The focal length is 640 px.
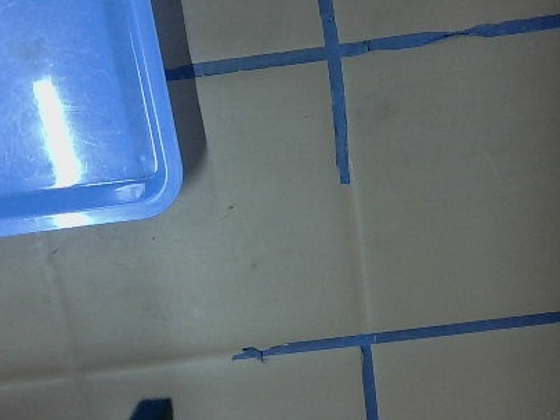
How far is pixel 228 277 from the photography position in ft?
1.731

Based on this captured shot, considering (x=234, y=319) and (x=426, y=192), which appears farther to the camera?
(x=234, y=319)

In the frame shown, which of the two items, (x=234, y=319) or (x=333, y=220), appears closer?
(x=333, y=220)

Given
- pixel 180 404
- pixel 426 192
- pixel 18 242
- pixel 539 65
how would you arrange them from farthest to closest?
1. pixel 180 404
2. pixel 18 242
3. pixel 426 192
4. pixel 539 65

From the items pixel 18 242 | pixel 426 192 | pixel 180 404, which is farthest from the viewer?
pixel 180 404

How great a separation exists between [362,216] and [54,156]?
0.242 m

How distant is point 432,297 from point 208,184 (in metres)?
0.203

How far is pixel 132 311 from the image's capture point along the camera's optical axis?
543 mm

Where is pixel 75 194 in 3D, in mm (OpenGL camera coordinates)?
(-157, 13, -504)

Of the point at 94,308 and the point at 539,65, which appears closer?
the point at 539,65

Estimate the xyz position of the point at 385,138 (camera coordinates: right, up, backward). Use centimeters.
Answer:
(8.0, 5.4, -48.3)

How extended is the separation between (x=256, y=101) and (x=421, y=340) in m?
0.241

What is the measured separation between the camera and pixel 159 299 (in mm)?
538

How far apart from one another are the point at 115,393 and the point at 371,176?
290 mm

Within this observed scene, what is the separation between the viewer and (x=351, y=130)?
48.3cm

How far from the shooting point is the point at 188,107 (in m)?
0.483

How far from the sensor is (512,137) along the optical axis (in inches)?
18.79

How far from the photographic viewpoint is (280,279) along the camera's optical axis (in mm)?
526

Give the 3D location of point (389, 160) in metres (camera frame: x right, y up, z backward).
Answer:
(0.084, 0.038, -0.489)

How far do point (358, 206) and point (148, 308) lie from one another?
19.3 cm

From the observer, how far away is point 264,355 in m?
0.550

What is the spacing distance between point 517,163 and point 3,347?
1.469 feet

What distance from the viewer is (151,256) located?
526 millimetres
